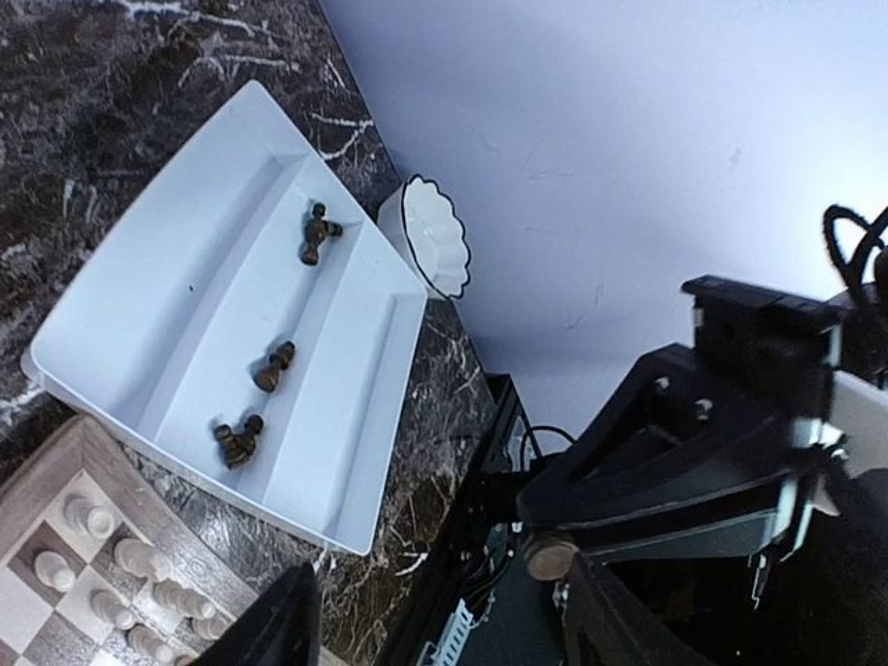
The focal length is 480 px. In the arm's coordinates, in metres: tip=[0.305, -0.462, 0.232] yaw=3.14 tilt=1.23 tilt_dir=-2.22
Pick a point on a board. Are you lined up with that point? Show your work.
Board: at (53, 477)
Going straight down, the gripper lands at: (443, 587)
Offset right in the image: about -0.033 m
Offset up in the image: about 0.022 m
Image right, in the arm's axes = (cos(yaw), sin(yaw)) = (cos(3.14), sin(3.14)) = (-1.000, 0.002)
Image up, in the arm's axes = (-sin(yaw), cos(yaw)) = (-0.002, -1.000)
Move = offset right * image right + offset up * image up = -0.033 * (-1.000, 0.002) + 0.022 * (-0.002, -1.000) = (0.033, -0.022) m
Goal = tip + move = (0.305, -0.462) + (0.033, -0.022) = (0.338, -0.484) m
Length of the move = sqrt(0.033^2 + (-0.022)^2) = 0.040 m
Lined up (within 0.02 m)? 0.040 >= 0.02, so no
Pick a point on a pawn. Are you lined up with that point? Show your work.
Pawn: at (136, 558)
Going straight down, the gripper lands at: (443, 587)
Offset right in the image: about 0.010 m (measured in the arm's xy plane; from this camera angle, the point appears left of the landing spot)
Offset up in the image: about -0.009 m (measured in the arm's xy plane; from this camera angle, the point appears above the landing spot)
Image right, in the arm's axes = (cos(yaw), sin(yaw)) = (cos(3.14), sin(3.14)) = (-1.000, 0.002)
Image up, in the arm's axes = (-sin(yaw), cos(yaw)) = (-0.002, -1.000)
Move = offset right * image right + offset up * image up = 0.010 * (-1.000, 0.002) + (-0.009) * (-0.002, -1.000) = (-0.010, 0.009) m
Goal = tip + move = (0.305, -0.462) + (-0.010, 0.009) = (0.295, -0.453) m
Length of the move = sqrt((-0.010)^2 + 0.009^2) = 0.013 m
Lined up (within 0.02 m)? 0.013 < 0.02, so yes
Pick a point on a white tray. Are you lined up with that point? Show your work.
White tray: at (156, 340)
Going straight down, the gripper lands at: (443, 587)
Offset right in the image: about 0.019 m (measured in the arm's xy plane; from this camera angle, the point appears left of the landing spot)
Offset up in the image: about 0.115 m
Image right, in the arm's axes = (cos(yaw), sin(yaw)) = (cos(3.14), sin(3.14)) = (-1.000, 0.002)
Image up, in the arm's axes = (-sin(yaw), cos(yaw)) = (-0.002, -1.000)
Move = offset right * image right + offset up * image up = 0.019 * (-1.000, 0.002) + 0.115 * (-0.002, -1.000) = (-0.019, -0.115) m
Goal = tip + move = (0.305, -0.462) + (-0.019, -0.115) = (0.286, -0.577) m
Length of the move = sqrt((-0.019)^2 + (-0.115)^2) = 0.117 m
Lined up (within 0.02 m)? 0.117 >= 0.02, so no
